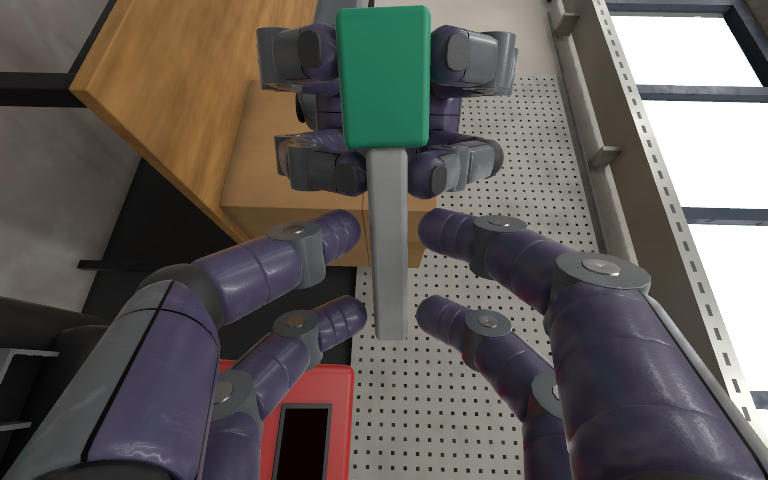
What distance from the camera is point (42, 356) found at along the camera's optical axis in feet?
1.038

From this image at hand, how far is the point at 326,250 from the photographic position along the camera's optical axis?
0.398 feet

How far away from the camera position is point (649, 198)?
46.87 inches

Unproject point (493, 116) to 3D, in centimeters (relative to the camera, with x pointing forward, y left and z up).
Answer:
(151.5, -51.2, 57.7)

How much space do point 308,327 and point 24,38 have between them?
58.96 inches

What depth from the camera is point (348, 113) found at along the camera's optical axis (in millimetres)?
117

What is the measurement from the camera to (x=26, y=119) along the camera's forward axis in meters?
0.991

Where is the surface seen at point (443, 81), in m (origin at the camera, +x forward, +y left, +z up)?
(0.117, -0.022, 0.057)

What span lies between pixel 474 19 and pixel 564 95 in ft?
2.248

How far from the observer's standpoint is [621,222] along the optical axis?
4.350 feet

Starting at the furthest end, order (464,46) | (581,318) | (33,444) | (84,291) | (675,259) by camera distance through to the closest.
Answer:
(84,291) → (675,259) → (464,46) → (581,318) → (33,444)

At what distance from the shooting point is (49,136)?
3.475 ft

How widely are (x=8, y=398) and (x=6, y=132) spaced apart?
1.099 metres

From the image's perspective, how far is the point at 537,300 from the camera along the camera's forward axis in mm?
93

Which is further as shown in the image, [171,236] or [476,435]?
[171,236]

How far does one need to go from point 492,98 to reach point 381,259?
1.664 metres

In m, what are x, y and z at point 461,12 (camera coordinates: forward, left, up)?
(1.841, -0.440, 1.291)

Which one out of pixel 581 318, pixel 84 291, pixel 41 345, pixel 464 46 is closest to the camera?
pixel 581 318

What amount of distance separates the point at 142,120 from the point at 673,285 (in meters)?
1.493

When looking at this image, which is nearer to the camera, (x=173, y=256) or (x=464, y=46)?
(x=464, y=46)

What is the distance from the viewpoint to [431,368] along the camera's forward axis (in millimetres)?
1090

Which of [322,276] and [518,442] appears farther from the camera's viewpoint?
[518,442]

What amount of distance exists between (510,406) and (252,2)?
1.084 metres
